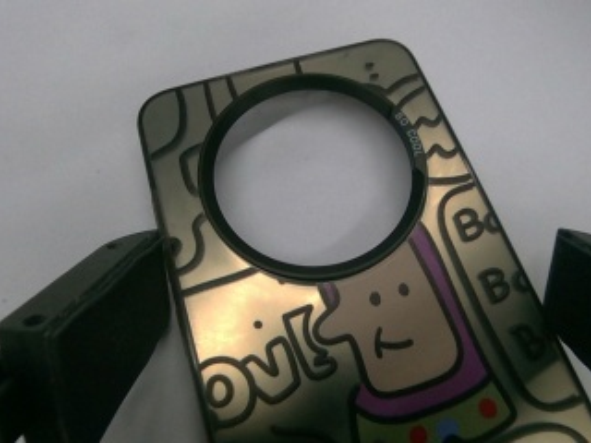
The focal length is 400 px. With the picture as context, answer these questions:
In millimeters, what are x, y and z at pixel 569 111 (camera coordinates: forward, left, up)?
(116, -83, 33)

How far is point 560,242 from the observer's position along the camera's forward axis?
76mm

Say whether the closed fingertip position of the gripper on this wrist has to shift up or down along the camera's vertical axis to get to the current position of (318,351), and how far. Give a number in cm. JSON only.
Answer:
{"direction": "down", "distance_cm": 2.0}

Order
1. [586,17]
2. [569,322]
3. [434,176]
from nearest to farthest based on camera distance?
[569,322] < [434,176] < [586,17]

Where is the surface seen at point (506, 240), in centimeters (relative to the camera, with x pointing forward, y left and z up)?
(9.3, -5.0, -0.5)

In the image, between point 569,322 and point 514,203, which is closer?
point 569,322

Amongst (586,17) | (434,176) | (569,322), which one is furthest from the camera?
(586,17)

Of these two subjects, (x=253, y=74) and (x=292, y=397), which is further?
(x=253, y=74)

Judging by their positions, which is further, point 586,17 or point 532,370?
point 586,17

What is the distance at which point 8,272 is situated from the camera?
10.3 cm

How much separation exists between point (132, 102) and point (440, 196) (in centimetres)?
9.1

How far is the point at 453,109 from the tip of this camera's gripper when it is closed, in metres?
0.052

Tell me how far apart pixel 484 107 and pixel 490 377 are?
0.077m

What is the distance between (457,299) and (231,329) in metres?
0.050

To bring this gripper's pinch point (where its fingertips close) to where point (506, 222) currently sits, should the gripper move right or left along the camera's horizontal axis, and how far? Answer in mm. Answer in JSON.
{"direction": "right", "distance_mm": 42}

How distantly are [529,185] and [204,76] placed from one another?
10.0 cm

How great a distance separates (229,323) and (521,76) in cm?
11.3

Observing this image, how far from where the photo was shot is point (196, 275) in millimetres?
92

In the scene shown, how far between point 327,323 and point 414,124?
0.056 m

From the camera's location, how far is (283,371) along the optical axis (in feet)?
0.277

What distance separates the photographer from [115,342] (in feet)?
0.222

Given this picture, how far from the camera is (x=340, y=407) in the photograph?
0.082 m

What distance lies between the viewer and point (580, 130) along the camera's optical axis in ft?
0.374

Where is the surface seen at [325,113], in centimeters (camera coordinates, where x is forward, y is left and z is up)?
(11.7, -0.9, 3.2)

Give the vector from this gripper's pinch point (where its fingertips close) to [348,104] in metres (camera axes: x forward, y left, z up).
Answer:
(0.005, -0.001, 0.042)

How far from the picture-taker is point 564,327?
0.268ft

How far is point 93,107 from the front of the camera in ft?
0.391
